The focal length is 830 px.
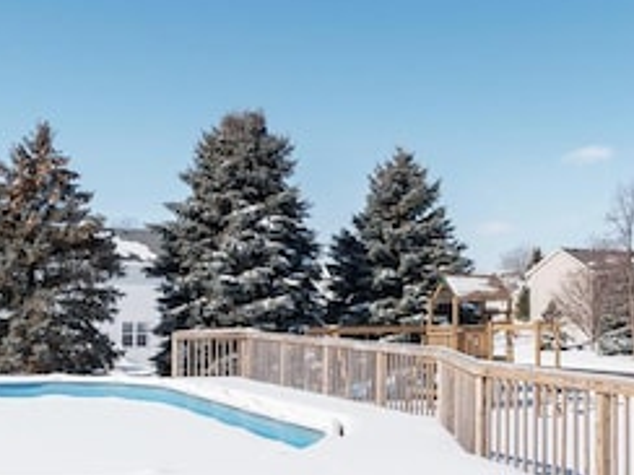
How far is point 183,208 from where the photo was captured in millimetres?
22980

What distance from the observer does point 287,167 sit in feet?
75.4

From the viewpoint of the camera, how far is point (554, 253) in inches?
1666

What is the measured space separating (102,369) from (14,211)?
183 inches

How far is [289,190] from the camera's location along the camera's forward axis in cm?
2268

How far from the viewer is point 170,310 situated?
23.1 m

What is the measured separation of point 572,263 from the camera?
40.1m

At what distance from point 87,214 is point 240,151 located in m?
4.29

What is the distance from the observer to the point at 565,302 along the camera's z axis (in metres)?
36.1

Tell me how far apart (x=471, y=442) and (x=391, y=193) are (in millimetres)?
16514

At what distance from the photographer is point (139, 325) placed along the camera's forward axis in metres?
28.5

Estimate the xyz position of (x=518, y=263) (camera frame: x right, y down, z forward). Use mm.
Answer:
(14495, 1881, 58782)

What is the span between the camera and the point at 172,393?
42.4ft

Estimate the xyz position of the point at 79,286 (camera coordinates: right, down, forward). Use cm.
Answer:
(-603, 128, 2203)

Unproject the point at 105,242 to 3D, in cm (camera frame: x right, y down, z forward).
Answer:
(-549, 15, 2248)
